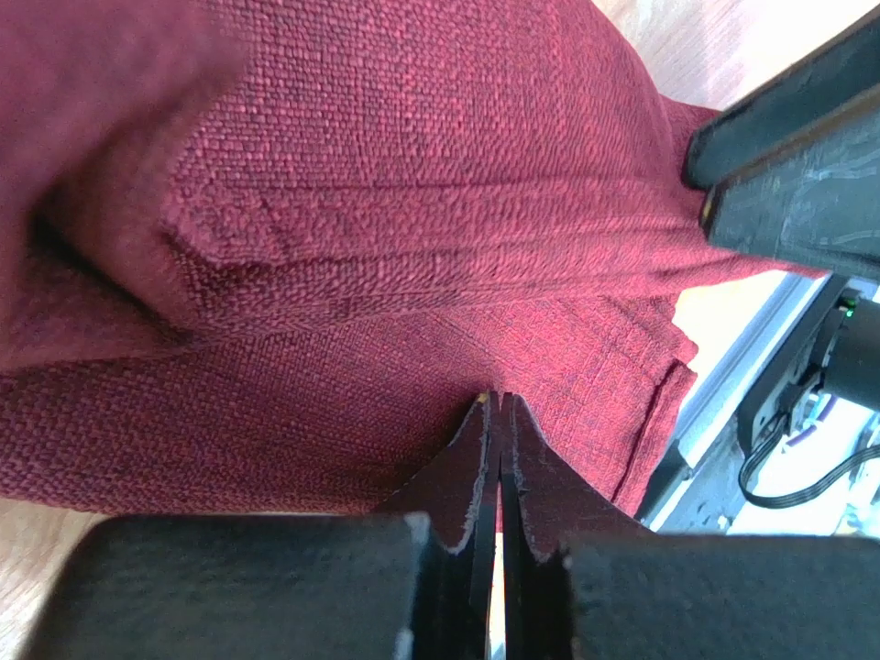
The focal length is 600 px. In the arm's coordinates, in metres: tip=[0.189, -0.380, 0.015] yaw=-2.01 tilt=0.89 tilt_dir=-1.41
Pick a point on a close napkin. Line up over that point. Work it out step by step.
Close napkin: pixel (46, 137)
Going straight down, the gripper lands at: (495, 408)
Error right in the image ≈ -0.077 m
Error up in the image ≈ 0.070 m
Image right, in the arm's axes = (cos(yaw), sin(yaw)) = (cos(-2.01), sin(-2.01)) = (-0.425, -0.905)
Image up, in the arm's axes = (-sin(yaw), cos(yaw)) = (0.905, -0.425)
Move = error right × image right + error up × image up = -0.077 × (-0.425, -0.905) + 0.070 × (0.905, -0.425) = (0.096, 0.040) m
Target = tip + move = (0.189, -0.380) + (0.096, 0.040) = (0.285, -0.340) m
Length of the move = √(0.096² + 0.040²) = 0.104 m
Already lined up (within 0.02 m)? 0.104 ≥ 0.02, so no
